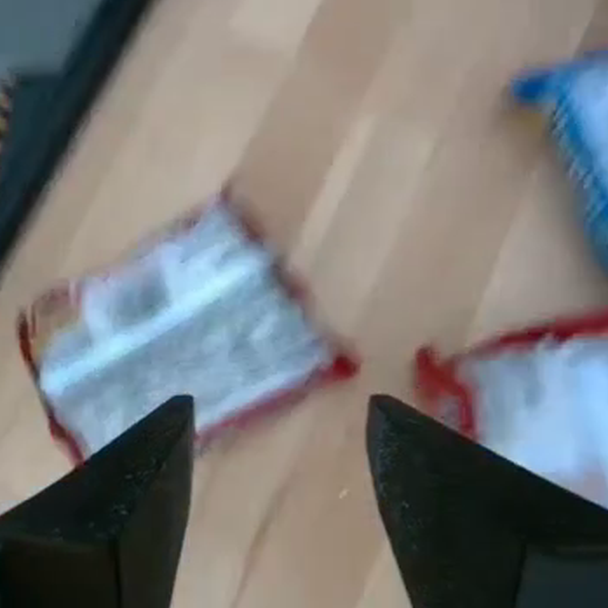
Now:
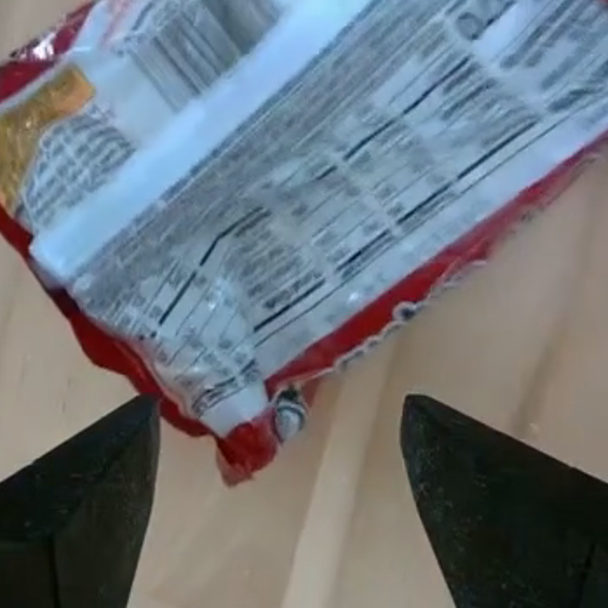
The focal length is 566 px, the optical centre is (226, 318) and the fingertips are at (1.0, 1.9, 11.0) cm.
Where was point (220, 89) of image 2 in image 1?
[135, 330]
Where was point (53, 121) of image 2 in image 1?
[63, 325]
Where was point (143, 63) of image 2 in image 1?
[107, 310]
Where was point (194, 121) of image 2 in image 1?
[120, 341]
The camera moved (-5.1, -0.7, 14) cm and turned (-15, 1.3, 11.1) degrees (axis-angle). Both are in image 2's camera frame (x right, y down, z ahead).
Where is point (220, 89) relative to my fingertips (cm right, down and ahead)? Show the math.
Same point in image 1: (135, 330)
Lens distortion: small
With the camera's turn undone = (135, 330) rotated by (15, -1.3, -11.1) degrees = (109, 199)
Parallax in x = 109 - 220 = -111 px
Pixels from centre = 109 - 226 = -117 px
Depth = (focal length * move right - pixels from centre * move ahead) / parallax = (566 * (-5.1) - (-117) * 14) / (-111) = (-2886.6 - (-1638)) / (-111) = -1248.6 / (-111) = 11.2 cm
Right of the camera = (x - centre x) * depth / focal length = (220 - 226) * 11.2 / 566 = -0.1 cm
Down from the camera = (y - centre y) * depth / focal length = (89 - 318) * 11.2 / 566 = -4.5 cm
From the fingertips = (right, down, depth) - fingertips = (-0.1, -4.5, 11.2) - (1.0, 1.9, 11.0) = (-1.1, -6.4, 0.2) cm
Between the fingers? no
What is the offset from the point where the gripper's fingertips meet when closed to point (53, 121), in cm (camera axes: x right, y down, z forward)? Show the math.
Same point in image 1: (63, 325)
Lens distortion: small
With the camera's turn undone = (63, 325) rotated by (15, -1.3, -11.1) degrees = (35, 208)
Parallax in y = 208 - 121 = 87 px
Pixels from centre = 208 - 318 = -110 px
Depth = (focal length * move down - pixels from centre * move ahead) / parallax = (566 * (-0.7) - (-110) * 14) / 87 = (-396.2 - (-1540)) / 87 = 1143.8 / 87 = 13.1 cm
Right of the camera = (x - centre x) * depth / focal length = (53 - 226) * 13.1 / 566 = -4.0 cm
Down from the camera = (y - centre y) * depth / focal length = (121 - 318) * 13.1 / 566 = -4.6 cm
From the fingertips = (right, down, depth) - fingertips = (-4.0, -4.6, 13.1) - (1.0, 1.9, 11.0) = (-5.0, -6.5, 2.1) cm
Between the fingers? no
